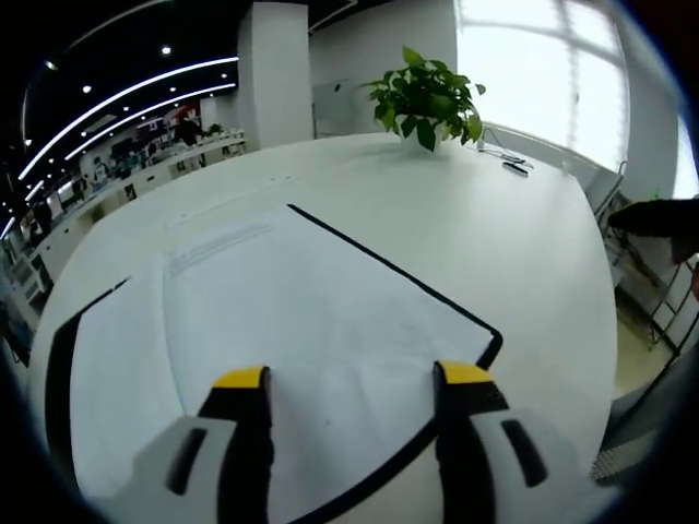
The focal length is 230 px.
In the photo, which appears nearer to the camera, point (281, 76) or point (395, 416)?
point (395, 416)

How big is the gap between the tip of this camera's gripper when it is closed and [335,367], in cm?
1.4

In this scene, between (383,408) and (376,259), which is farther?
(376,259)

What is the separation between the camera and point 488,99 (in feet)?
4.74

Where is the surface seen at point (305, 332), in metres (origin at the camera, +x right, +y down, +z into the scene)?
(-0.030, 0.046, 0.141)

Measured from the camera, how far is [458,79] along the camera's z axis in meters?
0.48

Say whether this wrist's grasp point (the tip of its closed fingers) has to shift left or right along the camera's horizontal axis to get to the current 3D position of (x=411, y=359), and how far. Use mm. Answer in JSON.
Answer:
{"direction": "right", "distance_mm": 31}

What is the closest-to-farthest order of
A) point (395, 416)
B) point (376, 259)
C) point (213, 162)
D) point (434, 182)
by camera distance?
point (395, 416)
point (376, 259)
point (434, 182)
point (213, 162)

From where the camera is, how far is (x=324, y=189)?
38.0cm

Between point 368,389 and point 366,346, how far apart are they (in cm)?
2.8

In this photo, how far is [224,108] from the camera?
4667 millimetres

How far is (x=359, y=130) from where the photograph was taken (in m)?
2.71

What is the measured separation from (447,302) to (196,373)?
0.19 meters

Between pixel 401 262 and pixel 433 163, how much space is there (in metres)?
0.48

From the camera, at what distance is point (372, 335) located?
13.7 centimetres

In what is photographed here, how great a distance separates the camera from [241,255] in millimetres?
213

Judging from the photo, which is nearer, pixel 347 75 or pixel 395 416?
pixel 395 416

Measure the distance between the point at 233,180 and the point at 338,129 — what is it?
3001 millimetres

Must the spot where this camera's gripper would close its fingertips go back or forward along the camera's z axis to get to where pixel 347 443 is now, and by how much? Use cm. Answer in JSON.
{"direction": "back", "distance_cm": 3.2}

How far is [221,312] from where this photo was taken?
15.3 cm

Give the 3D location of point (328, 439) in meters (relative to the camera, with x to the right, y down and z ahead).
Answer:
(-0.011, 0.086, 0.086)

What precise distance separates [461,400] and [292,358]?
0.10 m

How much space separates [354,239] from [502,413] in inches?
8.38

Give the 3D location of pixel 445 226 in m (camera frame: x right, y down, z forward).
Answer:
(0.117, -0.044, 0.271)

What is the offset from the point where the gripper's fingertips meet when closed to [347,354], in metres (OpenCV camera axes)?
(-0.006, -0.004, 0.012)

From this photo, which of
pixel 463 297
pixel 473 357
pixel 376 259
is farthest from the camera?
pixel 376 259

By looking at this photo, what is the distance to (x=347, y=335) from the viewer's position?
138 mm
